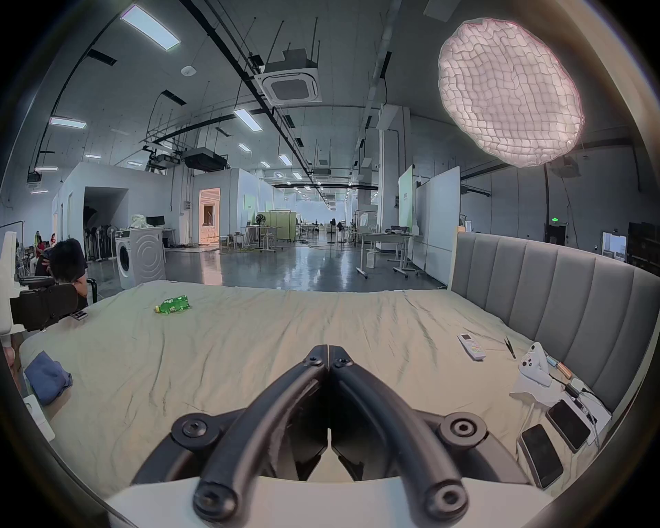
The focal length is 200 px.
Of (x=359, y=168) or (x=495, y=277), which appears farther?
(x=359, y=168)

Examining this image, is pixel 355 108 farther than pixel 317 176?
No

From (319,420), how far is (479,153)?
9127 mm

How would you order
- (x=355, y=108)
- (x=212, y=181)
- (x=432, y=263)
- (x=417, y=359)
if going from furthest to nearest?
(x=212, y=181) > (x=355, y=108) > (x=432, y=263) > (x=417, y=359)

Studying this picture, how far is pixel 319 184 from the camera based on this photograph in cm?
711.6

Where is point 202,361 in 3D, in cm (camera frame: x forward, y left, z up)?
(40.0, 33.7, -25.7)

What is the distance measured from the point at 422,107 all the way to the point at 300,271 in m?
6.192

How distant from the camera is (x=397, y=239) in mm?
3279

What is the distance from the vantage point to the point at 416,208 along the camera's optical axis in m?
3.906

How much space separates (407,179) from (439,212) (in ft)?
4.477

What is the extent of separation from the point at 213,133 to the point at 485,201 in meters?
11.361

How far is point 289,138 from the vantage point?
6299 millimetres

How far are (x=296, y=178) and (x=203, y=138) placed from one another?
4123mm

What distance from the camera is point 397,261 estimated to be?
15.284 ft

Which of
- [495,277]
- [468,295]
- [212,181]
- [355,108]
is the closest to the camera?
[495,277]

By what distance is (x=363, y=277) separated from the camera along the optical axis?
319.6 cm

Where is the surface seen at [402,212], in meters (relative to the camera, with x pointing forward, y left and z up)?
(4.053, -1.605, 1.145)

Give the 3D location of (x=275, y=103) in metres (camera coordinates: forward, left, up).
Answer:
(2.828, 1.064, 3.102)

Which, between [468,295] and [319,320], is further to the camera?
[468,295]

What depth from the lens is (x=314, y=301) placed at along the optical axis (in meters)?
0.876

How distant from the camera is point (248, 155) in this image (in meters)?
6.760

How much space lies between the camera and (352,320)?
709 millimetres

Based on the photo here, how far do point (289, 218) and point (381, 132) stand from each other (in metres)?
4.374
